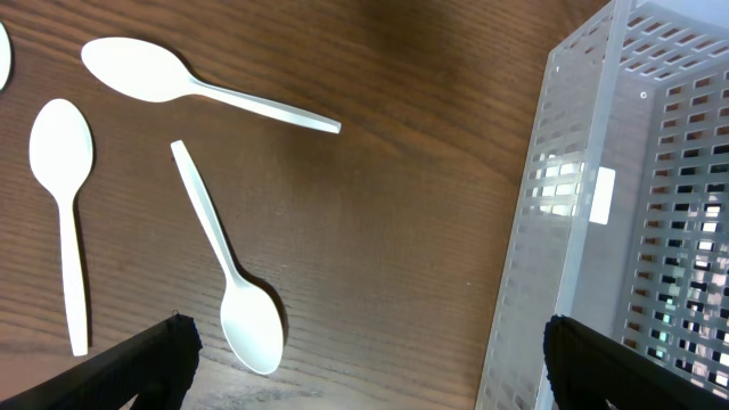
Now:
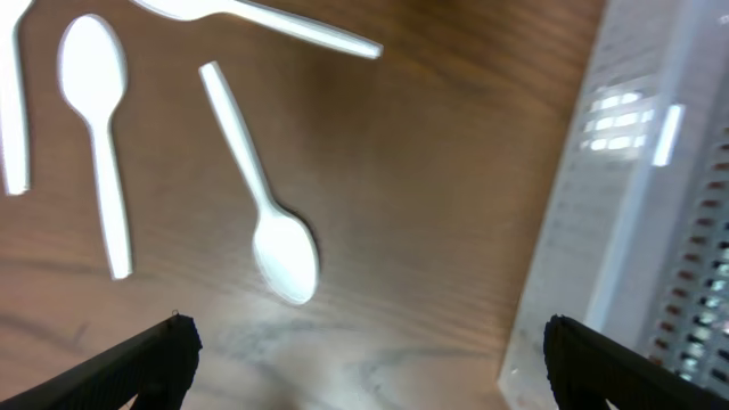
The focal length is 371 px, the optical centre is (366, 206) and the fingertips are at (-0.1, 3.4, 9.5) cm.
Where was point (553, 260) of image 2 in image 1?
[511, 318]
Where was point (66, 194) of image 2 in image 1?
[27, 269]
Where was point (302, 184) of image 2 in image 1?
[266, 254]
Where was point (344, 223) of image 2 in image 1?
[309, 290]
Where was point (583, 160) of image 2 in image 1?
[532, 222]
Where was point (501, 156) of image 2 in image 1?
[458, 220]
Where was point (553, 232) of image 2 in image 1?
[509, 291]
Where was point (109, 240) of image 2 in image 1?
[69, 316]
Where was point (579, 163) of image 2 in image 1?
[528, 224]
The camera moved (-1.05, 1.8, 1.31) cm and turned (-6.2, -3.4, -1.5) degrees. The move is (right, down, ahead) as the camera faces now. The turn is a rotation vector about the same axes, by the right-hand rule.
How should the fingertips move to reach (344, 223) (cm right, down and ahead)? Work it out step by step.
In image 1: (309, 290)
Lens distortion: small
Without the rotation = (309, 290) rotated by (6.2, 3.4, 1.5) degrees = (331, 247)
Shift in y = 247 - 223 = 24 px
Pixels from centre = 247 - 206 = 41 px
Depth = (focal length * move down - pixels from centre * move ahead) / shift = (371 * 1.8 - 41 * 1.31) / 24 = (667.8 - 53.71) / 24 = 614.09 / 24 = 25.6 cm
Right of the camera = (x - centre x) * depth / focal length = (344 - 366) * 25.6 / 371 = -1.5 cm
Down from the camera = (y - centre y) * depth / focal length = (223 - 206) * 25.6 / 371 = 1.2 cm
From the fingertips = (right, down, depth) - fingertips = (-1.5, 1.2, 25.6) - (-0.1, 3.4, 9.5) = (-1.4, -2.2, 16.1) cm
Between the fingers? no
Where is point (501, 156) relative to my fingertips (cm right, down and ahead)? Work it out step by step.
In image 1: (458, 220)
Lens distortion: small
Without the rotation = (458, 220) rotated by (6.2, 3.4, 1.5) degrees = (482, 182)
Shift in y = 182 - 156 = 26 px
Pixels from centre = 182 - 206 = -24 px
Depth = (focal length * move down - pixels from centre * move ahead) / shift = (371 * 1.8 - (-24) * 1.31) / 26 = (667.8 - (-31.44)) / 26 = 699.24 / 26 = 26.9 cm
Right of the camera = (x - centre x) * depth / focal length = (501 - 366) * 26.9 / 371 = 9.8 cm
Down from the camera = (y - centre y) * depth / focal length = (156 - 206) * 26.9 / 371 = -3.6 cm
From the fingertips = (right, down, depth) - fingertips = (9.8, -3.6, 26.9) - (-0.1, 3.4, 9.5) = (9.9, -7.0, 17.4) cm
Between the fingers? no
